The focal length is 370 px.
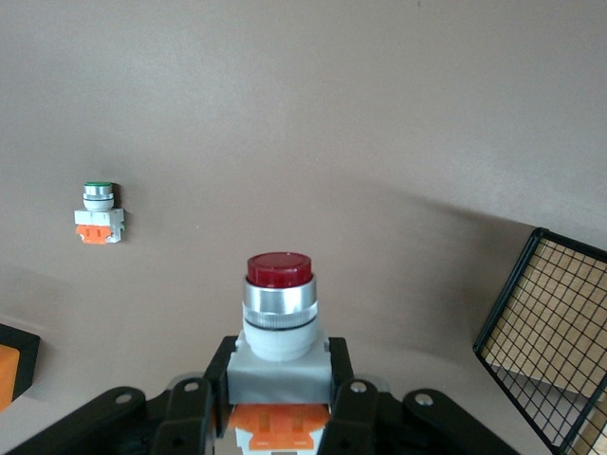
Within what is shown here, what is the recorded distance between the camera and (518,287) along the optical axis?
1.297ft

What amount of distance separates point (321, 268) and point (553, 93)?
292mm

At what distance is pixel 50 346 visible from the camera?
44.5 cm

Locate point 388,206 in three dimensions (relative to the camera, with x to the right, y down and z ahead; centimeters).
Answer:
(8.7, -2.7, 39.0)

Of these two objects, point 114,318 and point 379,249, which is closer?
point 379,249

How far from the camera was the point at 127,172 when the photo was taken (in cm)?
39.1

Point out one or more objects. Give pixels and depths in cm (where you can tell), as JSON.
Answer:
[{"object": "orange box", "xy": [10, 359]}, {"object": "wire wall", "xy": [555, 351]}, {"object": "red button", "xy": [279, 313], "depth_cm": 12.7}, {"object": "green cap", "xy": [98, 184], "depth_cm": 37.9}]

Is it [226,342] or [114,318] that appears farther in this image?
[114,318]

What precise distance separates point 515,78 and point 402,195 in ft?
0.51

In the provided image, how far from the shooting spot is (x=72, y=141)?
385 millimetres

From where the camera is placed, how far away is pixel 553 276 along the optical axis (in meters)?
0.35

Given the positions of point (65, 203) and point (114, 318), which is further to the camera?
point (114, 318)

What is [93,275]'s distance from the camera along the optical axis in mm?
421

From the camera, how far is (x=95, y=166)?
39.1 centimetres

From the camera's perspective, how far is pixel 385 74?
0.36 m

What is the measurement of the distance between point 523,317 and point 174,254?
376mm

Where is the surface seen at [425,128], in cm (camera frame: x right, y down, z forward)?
(12.0, -10.4, 37.0)

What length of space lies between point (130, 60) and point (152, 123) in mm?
64
